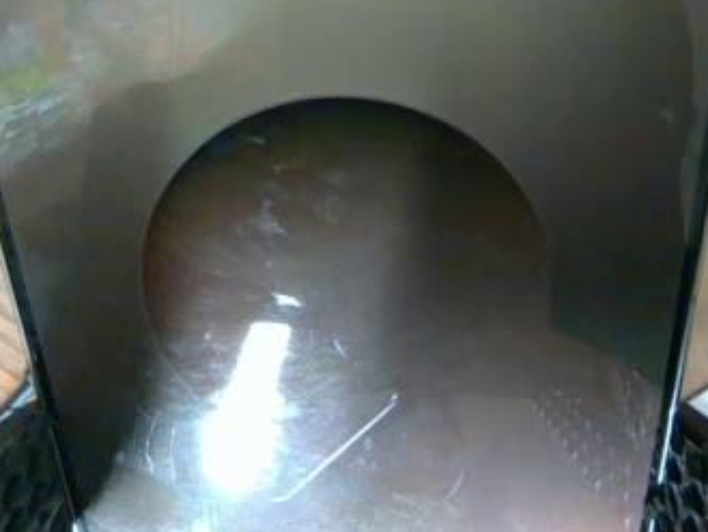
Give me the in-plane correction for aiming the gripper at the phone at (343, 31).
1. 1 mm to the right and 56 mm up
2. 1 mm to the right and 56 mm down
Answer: 1.
